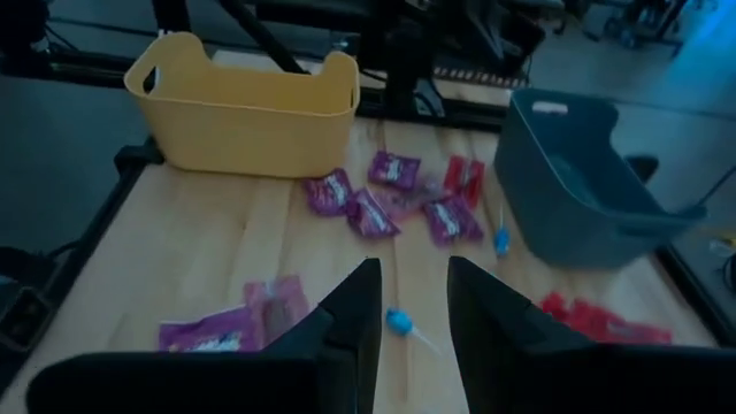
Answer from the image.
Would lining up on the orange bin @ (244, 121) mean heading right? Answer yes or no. No.
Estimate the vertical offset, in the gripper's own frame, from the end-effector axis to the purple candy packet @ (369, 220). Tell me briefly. It's 0.122 metres down in the gripper's frame.
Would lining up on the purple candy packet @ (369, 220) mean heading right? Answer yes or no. No.
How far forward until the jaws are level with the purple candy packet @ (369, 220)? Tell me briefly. 0.343 metres in the pointing direction.
